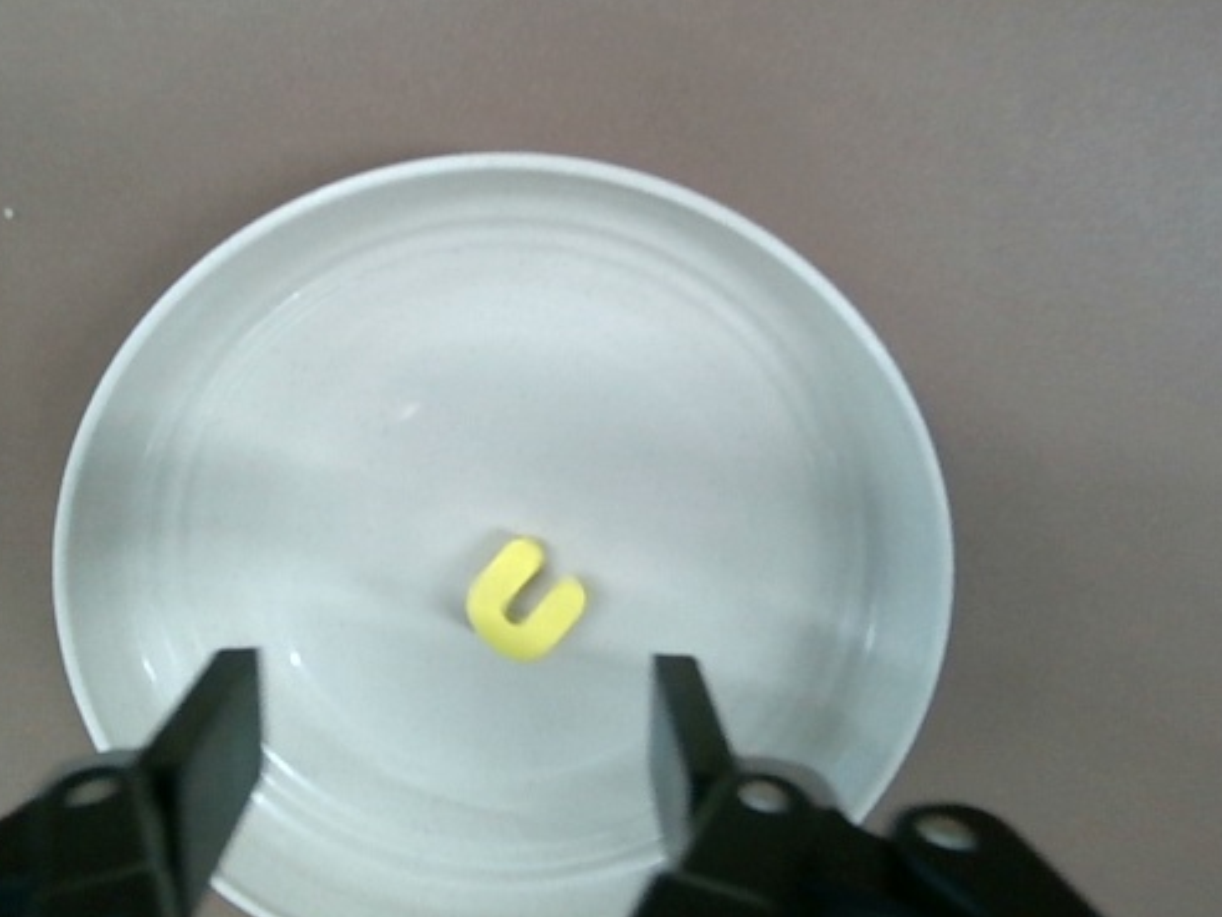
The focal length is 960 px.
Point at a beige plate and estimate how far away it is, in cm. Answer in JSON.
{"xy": [448, 744], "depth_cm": 24.3}
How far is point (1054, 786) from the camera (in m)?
0.252
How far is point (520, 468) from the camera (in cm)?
22.8
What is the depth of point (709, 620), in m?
0.236
